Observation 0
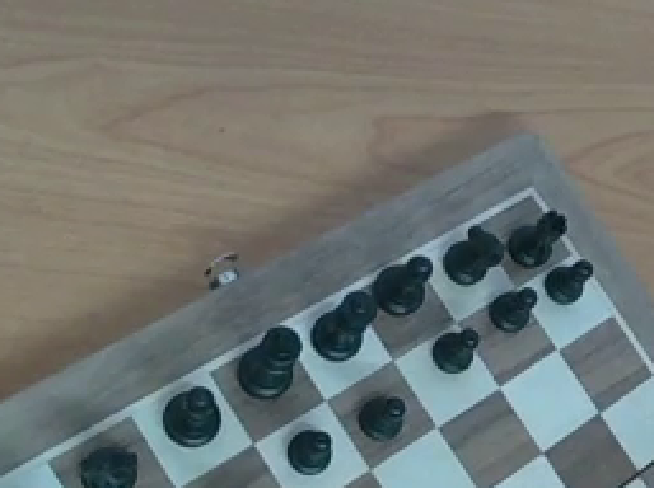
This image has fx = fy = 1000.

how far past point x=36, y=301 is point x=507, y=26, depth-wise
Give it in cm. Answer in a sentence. Point x=507, y=26 is more remote from the camera than point x=36, y=301 by 9.8cm.
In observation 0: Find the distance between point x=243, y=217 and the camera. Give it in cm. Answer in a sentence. Point x=243, y=217 appears at a camera distance of 40.6cm.
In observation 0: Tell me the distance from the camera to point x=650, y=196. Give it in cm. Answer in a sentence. The camera is separated from point x=650, y=196 by 45.5cm.
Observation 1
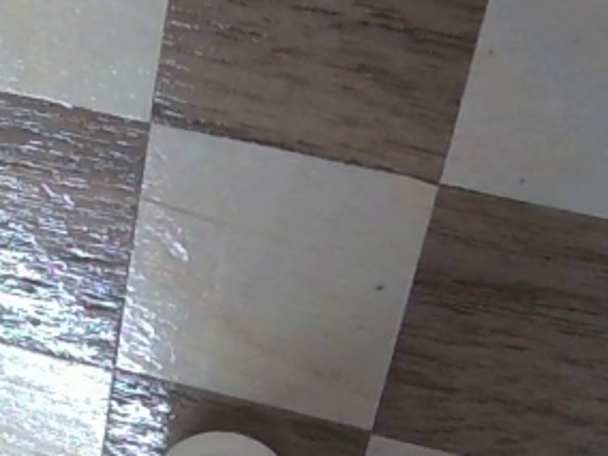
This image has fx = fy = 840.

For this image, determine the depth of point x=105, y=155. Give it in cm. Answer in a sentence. From where the picture was taken, point x=105, y=155 is about 9.0cm away.
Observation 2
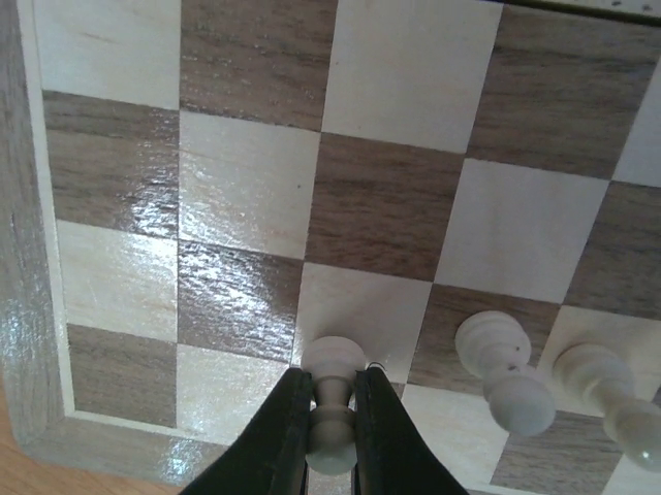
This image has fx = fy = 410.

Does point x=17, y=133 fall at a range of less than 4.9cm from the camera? No
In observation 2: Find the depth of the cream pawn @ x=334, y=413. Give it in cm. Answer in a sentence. The camera depth at the cream pawn @ x=334, y=413 is 8.3cm.
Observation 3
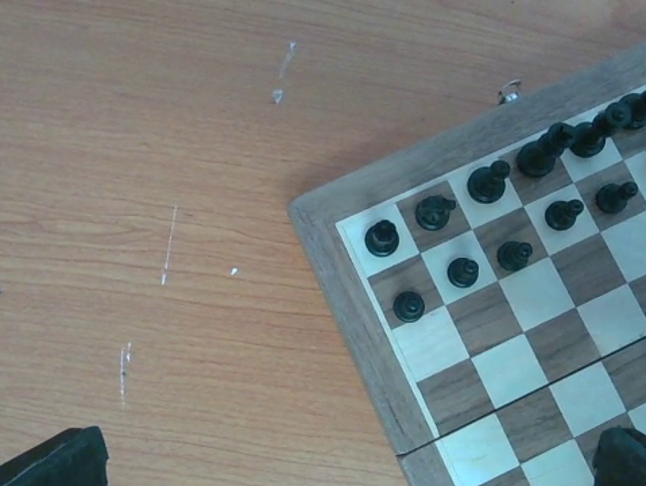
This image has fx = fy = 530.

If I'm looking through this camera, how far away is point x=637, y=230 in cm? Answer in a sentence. The depth of point x=637, y=230 is 27.1cm.
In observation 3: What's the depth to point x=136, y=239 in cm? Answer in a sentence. In camera coordinates, point x=136, y=239 has a depth of 30.7cm.
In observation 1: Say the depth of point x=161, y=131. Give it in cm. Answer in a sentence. The estimated depth of point x=161, y=131 from the camera is 8.8cm.
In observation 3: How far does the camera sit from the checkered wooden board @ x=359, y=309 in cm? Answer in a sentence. Relative to the camera, the checkered wooden board @ x=359, y=309 sits at a depth of 27.0cm.
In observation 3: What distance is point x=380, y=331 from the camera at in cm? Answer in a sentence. Relative to the camera, point x=380, y=331 sits at a depth of 26.7cm.
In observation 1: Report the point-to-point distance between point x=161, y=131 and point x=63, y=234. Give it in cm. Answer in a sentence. The real-world distance between point x=161, y=131 and point x=63, y=234 is approximately 1.7cm.
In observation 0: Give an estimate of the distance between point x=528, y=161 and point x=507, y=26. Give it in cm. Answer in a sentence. The distance from point x=528, y=161 to point x=507, y=26 is 8.7cm.
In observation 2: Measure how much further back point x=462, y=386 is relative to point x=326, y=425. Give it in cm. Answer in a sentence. The depth gap between point x=326, y=425 and the farther point x=462, y=386 is 2.3cm.
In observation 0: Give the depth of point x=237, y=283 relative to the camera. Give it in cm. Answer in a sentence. Seen from the camera, point x=237, y=283 lies at a depth of 36.8cm.
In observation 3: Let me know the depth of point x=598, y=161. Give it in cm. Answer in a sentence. The z-distance from the camera to point x=598, y=161 is 27.9cm.
